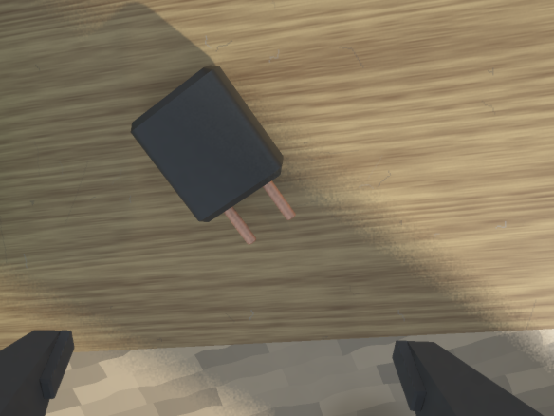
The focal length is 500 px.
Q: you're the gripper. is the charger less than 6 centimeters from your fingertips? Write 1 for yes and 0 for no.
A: 0
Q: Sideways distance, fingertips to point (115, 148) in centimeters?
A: 5.1 centimeters to the left.
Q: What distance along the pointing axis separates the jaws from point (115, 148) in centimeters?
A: 11.0 centimeters.
